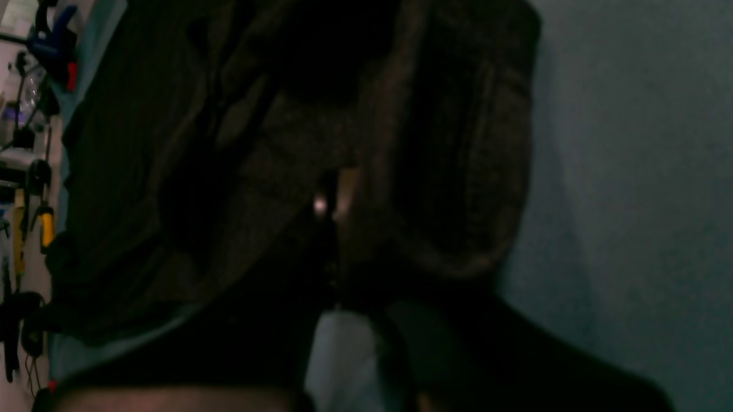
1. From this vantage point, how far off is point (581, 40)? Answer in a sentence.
Point (581, 40) lies at roughly 8.2 centimetres from the camera.
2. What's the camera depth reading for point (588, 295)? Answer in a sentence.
Point (588, 295) lies at roughly 7.8 centimetres from the camera.
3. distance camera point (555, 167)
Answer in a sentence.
Along the camera's viewing axis, point (555, 167) is 8.4 centimetres out.
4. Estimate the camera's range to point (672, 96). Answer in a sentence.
Measured from the camera, point (672, 96) is 7.1 centimetres away.
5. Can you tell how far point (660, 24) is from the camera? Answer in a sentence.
Point (660, 24) lies at roughly 7.3 centimetres from the camera.
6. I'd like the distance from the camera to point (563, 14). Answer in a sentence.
The camera depth at point (563, 14) is 8.5 centimetres.
